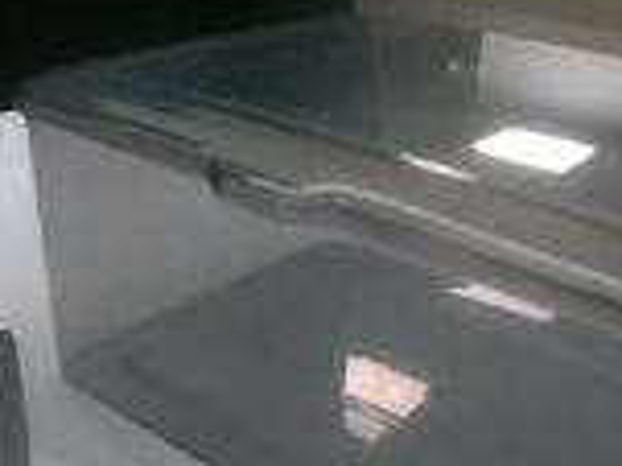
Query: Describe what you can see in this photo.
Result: A clear plastic container with a lid fills most of the view, resting on a pale surface. Bright patches of reflected light show on it, and the upper left background is very dark. The picture is rather blurry.
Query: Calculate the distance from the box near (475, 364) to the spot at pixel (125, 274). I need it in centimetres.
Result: 12.1 cm
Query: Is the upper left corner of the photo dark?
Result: Yes, the upper left corner is nearly black.
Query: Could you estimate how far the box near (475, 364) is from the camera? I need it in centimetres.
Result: 18.8 cm
